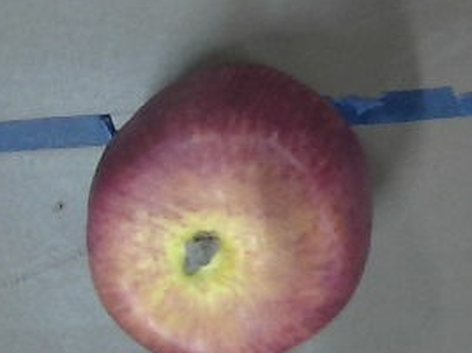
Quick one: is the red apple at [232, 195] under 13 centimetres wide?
Yes

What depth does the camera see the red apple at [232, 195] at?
Looks like 18.8 centimetres.

